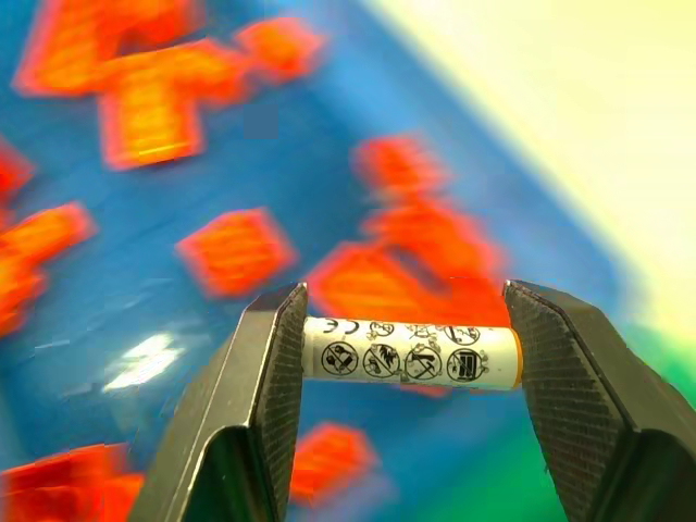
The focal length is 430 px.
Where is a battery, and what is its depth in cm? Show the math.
Position in the image: (344, 348)
Edge pixels: (411, 383), (414, 324)
Size in pixels = √((414 - 411)² + (383 - 324)²) = 59 px
Real size ≈ 1.3 cm
Depth = focal length · real size / size in pixels = 430 · 1.3 / 59 = 9.5 cm
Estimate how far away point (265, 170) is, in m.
0.20
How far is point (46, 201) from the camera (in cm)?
19.4
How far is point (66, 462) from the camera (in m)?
0.14
